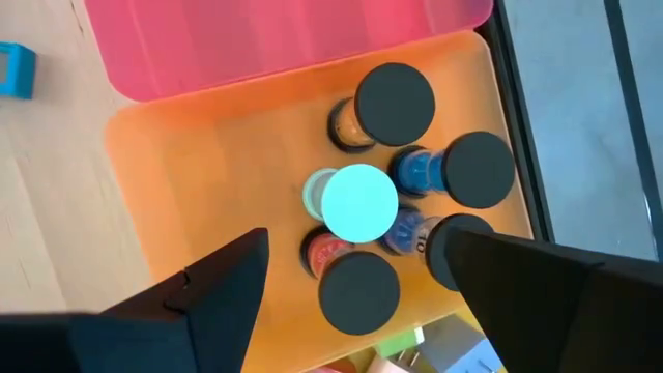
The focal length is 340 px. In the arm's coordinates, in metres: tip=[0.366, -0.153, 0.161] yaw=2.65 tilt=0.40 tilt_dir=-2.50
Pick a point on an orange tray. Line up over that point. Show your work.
Orange tray: pixel (186, 187)
Going straight down, the gripper lands at: (324, 219)
Offset right in the image ≈ -0.094 m
Offset up in the image ≈ 0.017 m
Image right, in the arm's axes = (cos(yaw), sin(yaw)) = (cos(2.65), sin(2.65)) = (-0.882, 0.472)
Image up, in the arm's axes = (-sin(yaw), cos(yaw)) = (-0.472, -0.882)
Move = offset right · image right + offset up · image up = -0.094 · (-0.882, 0.472) + 0.017 · (-0.472, -0.882) = (0.075, -0.059) m
Goal = tip + move = (0.366, -0.153) + (0.075, -0.059) = (0.441, -0.212) m
Length of the move = √(0.075² + (-0.059)²) = 0.095 m
Already lined up (within 0.02 m)? 0.095 ≥ 0.02, so no
